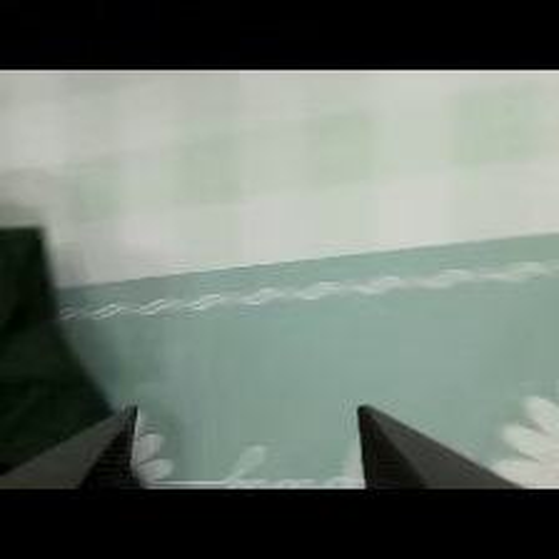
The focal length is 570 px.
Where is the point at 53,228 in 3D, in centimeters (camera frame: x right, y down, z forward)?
(-13.4, -5.8, 40.5)

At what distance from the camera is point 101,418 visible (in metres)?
0.39

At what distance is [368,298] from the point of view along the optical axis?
1.145 feet

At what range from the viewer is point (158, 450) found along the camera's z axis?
399 millimetres

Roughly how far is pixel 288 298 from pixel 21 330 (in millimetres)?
182

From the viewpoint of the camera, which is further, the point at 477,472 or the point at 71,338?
the point at 71,338

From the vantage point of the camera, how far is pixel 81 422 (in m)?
0.39

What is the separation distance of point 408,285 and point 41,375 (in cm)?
24.6

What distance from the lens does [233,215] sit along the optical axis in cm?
36.9

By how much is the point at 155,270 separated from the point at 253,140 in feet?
0.35

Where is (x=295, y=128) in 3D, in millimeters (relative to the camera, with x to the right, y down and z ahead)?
(32, -111, 349)

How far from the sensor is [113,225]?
0.39 metres

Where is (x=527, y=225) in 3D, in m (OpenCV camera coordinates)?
(0.158, -0.047, 0.319)

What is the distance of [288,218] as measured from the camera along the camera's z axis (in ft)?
1.18

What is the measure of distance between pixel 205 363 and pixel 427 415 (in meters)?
0.14

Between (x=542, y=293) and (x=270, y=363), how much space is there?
0.16 metres

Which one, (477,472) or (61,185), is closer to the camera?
(477,472)

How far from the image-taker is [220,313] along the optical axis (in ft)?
1.24

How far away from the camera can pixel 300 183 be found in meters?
0.35

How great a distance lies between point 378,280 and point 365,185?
57 mm

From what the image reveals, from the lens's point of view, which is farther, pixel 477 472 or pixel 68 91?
pixel 68 91
